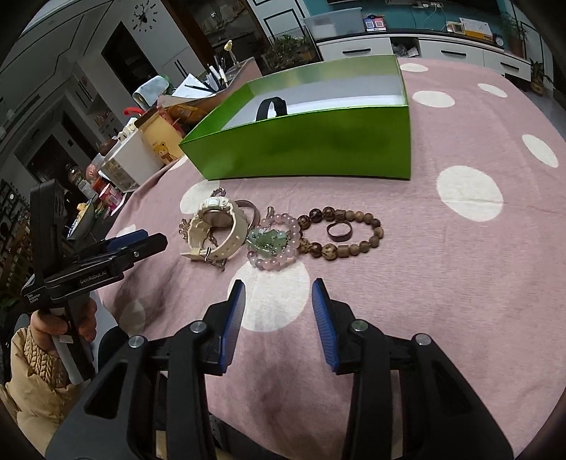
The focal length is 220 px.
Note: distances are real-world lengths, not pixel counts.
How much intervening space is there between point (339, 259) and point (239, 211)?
101mm

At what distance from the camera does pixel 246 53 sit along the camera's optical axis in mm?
2685

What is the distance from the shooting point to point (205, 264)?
0.694ft

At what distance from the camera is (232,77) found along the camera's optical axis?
0.502m

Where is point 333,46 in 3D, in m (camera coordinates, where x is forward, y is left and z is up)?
(1.245, -0.424, 1.465)

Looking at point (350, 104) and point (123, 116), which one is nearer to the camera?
point (350, 104)

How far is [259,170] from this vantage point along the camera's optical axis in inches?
9.74

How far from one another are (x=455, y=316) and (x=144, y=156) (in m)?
0.590

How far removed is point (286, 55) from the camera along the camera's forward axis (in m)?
1.504

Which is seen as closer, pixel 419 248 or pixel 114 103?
pixel 419 248

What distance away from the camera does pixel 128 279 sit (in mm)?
258

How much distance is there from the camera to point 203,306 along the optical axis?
0.597 ft

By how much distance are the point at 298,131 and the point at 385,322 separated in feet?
0.545

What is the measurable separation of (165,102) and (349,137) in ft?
1.603

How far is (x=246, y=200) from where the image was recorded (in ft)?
0.803

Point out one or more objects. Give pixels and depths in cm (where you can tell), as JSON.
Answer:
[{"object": "brown bead bracelet", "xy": [344, 251]}, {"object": "cream watch", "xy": [216, 230], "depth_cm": 23.4}, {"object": "pink bead bracelet", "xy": [274, 244]}, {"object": "green box", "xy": [318, 149], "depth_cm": 18.8}, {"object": "black band", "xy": [271, 106]}]

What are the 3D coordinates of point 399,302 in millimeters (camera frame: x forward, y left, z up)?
(122, -78, -48)

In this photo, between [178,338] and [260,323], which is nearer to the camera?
[178,338]
